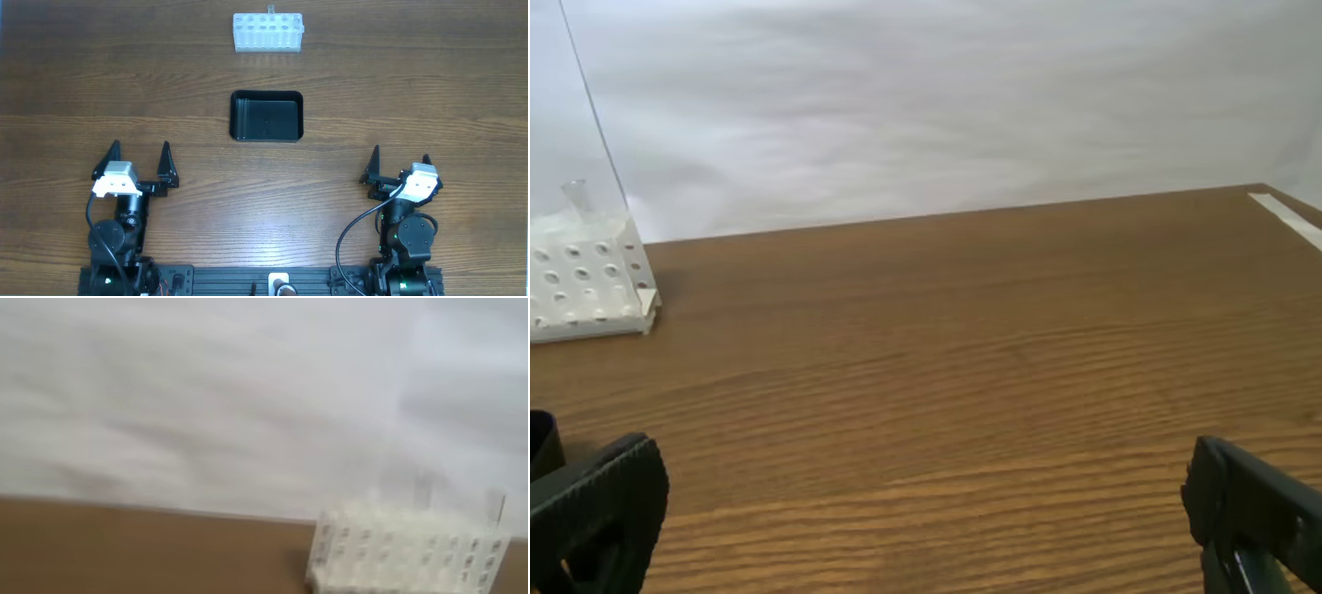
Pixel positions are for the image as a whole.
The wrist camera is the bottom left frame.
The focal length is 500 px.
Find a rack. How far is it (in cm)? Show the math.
Location: (408, 559)
Edges: (312, 550), (501, 560)
Size in the image = √((501 − 312)² + (560 − 550)²) = 189 px
Actual size ≈ 18.4 cm
Distance = focal length × actual size / size in the image = 500 × 18.4 / 189 = 48.7 cm
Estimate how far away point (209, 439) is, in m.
0.63
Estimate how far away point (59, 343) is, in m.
0.58
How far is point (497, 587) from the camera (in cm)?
56.6
